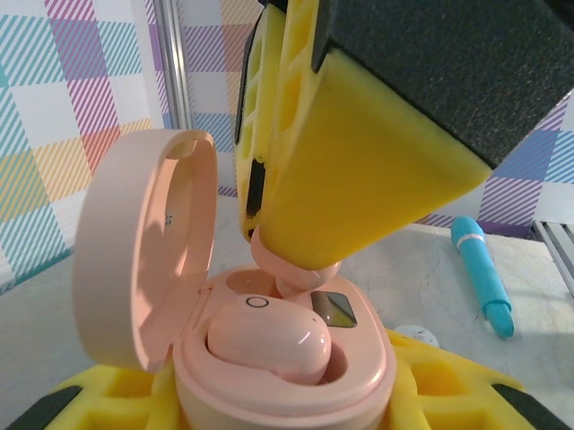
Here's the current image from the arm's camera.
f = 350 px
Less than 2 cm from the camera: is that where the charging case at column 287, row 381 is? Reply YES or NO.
NO.
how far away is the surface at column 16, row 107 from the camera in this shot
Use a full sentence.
Measured from the camera, the surface at column 16, row 107 is 49.4 cm away.
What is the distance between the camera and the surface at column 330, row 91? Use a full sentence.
Along the camera's viewing axis, the surface at column 330, row 91 is 4.8 cm out.
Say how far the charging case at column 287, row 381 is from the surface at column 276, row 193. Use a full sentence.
The distance of the charging case at column 287, row 381 from the surface at column 276, row 193 is about 3.0 cm.
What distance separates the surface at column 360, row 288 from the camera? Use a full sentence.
The camera is separated from the surface at column 360, row 288 by 47.1 cm.
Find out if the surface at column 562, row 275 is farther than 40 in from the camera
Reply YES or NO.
NO.
